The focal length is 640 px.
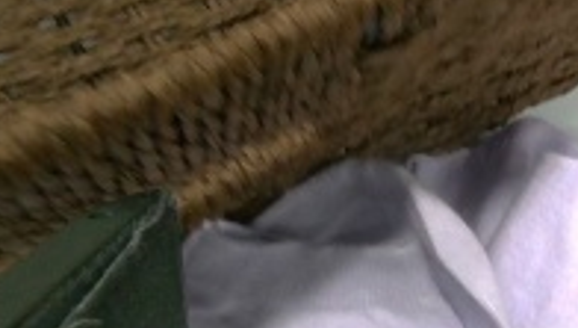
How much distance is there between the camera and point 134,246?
0.265ft

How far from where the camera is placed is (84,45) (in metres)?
0.217

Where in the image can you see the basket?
(234, 10)

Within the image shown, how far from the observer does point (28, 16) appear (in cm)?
22.1

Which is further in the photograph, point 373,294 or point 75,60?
point 75,60

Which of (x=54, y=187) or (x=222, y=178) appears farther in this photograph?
(x=222, y=178)

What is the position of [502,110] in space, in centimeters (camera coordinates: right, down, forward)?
(6.8, -1.7, 19.5)

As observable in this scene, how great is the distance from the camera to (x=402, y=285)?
0.165 metres

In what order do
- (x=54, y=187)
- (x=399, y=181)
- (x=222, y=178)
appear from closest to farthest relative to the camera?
(x=54, y=187) < (x=222, y=178) < (x=399, y=181)

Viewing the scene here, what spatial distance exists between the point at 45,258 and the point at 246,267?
3.85 inches

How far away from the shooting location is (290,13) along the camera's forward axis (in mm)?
94

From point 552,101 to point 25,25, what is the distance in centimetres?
17.4

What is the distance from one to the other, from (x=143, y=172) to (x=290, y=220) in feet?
0.265

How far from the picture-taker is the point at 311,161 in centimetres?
15.6

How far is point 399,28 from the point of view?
104 mm

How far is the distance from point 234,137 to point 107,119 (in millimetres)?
29

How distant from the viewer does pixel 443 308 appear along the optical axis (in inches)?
6.38

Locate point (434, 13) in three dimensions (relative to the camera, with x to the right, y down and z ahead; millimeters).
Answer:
(24, -25, 104)
